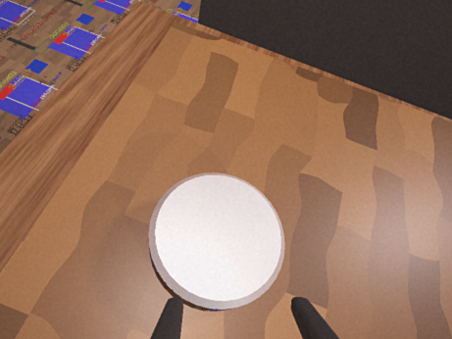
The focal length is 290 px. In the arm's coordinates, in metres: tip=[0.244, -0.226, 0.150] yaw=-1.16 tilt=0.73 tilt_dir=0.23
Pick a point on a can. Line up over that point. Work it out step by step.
Can: at (216, 242)
Where the gripper would land if it went straight down: (198, 314)
Error right in the picture ≈ 0.006 m
Error up in the picture ≈ 0.038 m
Picture right, in the arm's axes = (cos(yaw), sin(yaw)) = (cos(-1.16), sin(-1.16)) = (0.399, -0.917)
Picture up, in the arm's axes = (-sin(yaw), cos(yaw)) = (0.917, 0.399)
Move = error right × picture right + error up × picture up = 0.006 × (0.399, -0.917) + 0.038 × (0.917, 0.399) = (0.037, 0.010) m
Goal = tip + move = (0.244, -0.226) + (0.037, 0.010) = (0.281, -0.216) m
Distance to move = √(0.037² + 0.010²) = 0.038 m
Lined up before moving (within 0.02 m)? 0.038 ≥ 0.02, so no
